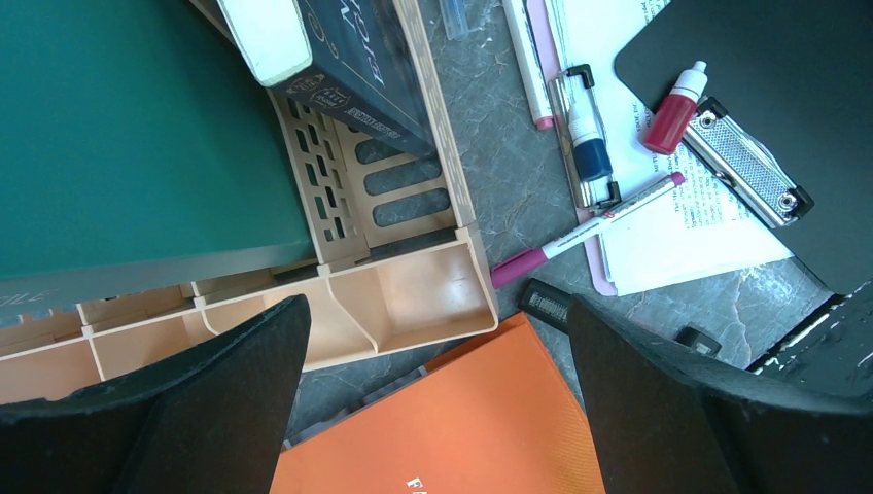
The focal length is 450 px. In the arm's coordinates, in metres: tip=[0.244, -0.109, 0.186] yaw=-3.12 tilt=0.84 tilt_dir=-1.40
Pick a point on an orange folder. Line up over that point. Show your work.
Orange folder: at (480, 431)
Spot straight below the gripper: (469, 272)
Error right in the image ≈ 0.003 m
Error up in the image ≈ -0.109 m
Image right, in the arm's axes = (cos(yaw), sin(yaw)) = (cos(-3.12), sin(-3.12)) = (-1.000, -0.022)
Image up, in the arm's axes = (-sin(yaw), cos(yaw)) = (0.022, -1.000)
Move = error right × image right + error up × image up = 0.003 × (-1.000, -0.022) + (-0.109) × (0.022, -1.000) = (-0.005, 0.109) m
Target = tip + move = (0.244, -0.109) + (-0.005, 0.109) = (0.239, 0.000) m
Distance to move = √((-0.005)² + 0.109²) = 0.109 m
Lined up to begin with (within 0.02 m)? 0.109 ≥ 0.02, so no
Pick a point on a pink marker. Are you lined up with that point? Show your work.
Pink marker: at (525, 261)
Spot straight below the gripper: (469, 272)
Error right in the image ≈ 0.031 m
Error up in the image ≈ -0.001 m
Image right, in the arm's axes = (cos(yaw), sin(yaw)) = (cos(-3.12), sin(-3.12)) = (-1.000, -0.022)
Image up, in the arm's axes = (-sin(yaw), cos(yaw)) = (0.022, -1.000)
Move = error right × image right + error up × image up = 0.031 × (-1.000, -0.022) + (-0.001) × (0.022, -1.000) = (-0.031, 0.000) m
Target = tip + move = (0.244, -0.109) + (-0.031, 0.000) = (0.213, -0.109) m
Distance to move = √((-0.031)² + 0.000²) = 0.031 m
Lined up (within 0.02 m)? 0.031 ≥ 0.02, so no
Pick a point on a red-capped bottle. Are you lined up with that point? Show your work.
Red-capped bottle: at (677, 108)
Spot straight below the gripper: (469, 272)
Error right in the image ≈ 0.125 m
Error up in the image ≈ 0.097 m
Image right, in the arm's axes = (cos(yaw), sin(yaw)) = (cos(-3.12), sin(-3.12)) = (-1.000, -0.022)
Image up, in the arm's axes = (-sin(yaw), cos(yaw)) = (0.022, -1.000)
Move = error right × image right + error up × image up = 0.125 × (-1.000, -0.022) + 0.097 × (0.022, -1.000) = (-0.123, -0.100) m
Target = tip + move = (0.244, -0.109) + (-0.123, -0.100) = (0.121, -0.209) m
Distance to move = √((-0.123)² + (-0.100)²) = 0.159 m
Lined up (within 0.02 m)? 0.159 ≥ 0.02, so no
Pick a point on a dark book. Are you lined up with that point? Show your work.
Dark book: at (322, 46)
Spot straight below the gripper: (469, 272)
Error right in the image ≈ -0.024 m
Error up in the image ≈ 0.075 m
Image right, in the arm's axes = (cos(yaw), sin(yaw)) = (cos(-3.12), sin(-3.12)) = (-1.000, -0.022)
Image up, in the arm's axes = (-sin(yaw), cos(yaw)) = (0.022, -1.000)
Move = error right × image right + error up × image up = -0.024 × (-1.000, -0.022) + 0.075 × (0.022, -1.000) = (0.026, -0.074) m
Target = tip + move = (0.244, -0.109) + (0.026, -0.074) = (0.270, -0.183) m
Distance to move = √(0.026² + (-0.074)²) = 0.078 m
Lined up (within 0.02 m)? 0.078 ≥ 0.02, so no
